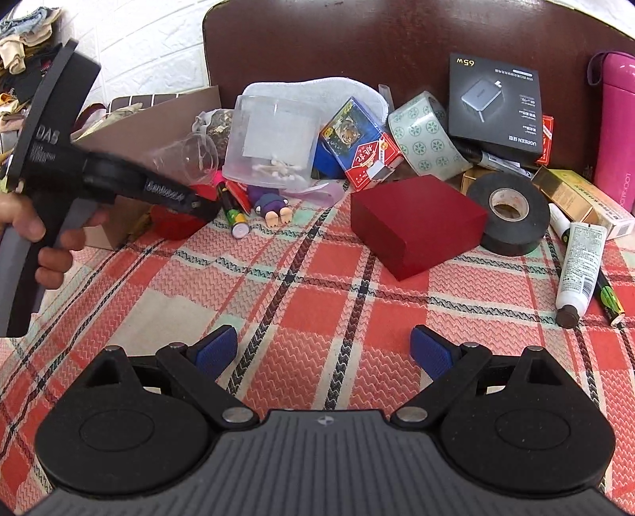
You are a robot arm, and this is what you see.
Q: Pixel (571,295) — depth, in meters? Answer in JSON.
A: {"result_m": 0.145}
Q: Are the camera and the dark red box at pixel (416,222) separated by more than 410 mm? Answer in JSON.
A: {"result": false}
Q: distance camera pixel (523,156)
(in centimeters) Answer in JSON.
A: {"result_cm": 23.6}
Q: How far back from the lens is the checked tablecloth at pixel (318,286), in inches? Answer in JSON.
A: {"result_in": 7.6}
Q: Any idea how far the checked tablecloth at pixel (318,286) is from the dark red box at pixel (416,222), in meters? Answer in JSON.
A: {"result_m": 0.076}
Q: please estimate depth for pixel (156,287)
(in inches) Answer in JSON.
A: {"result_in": 7.9}
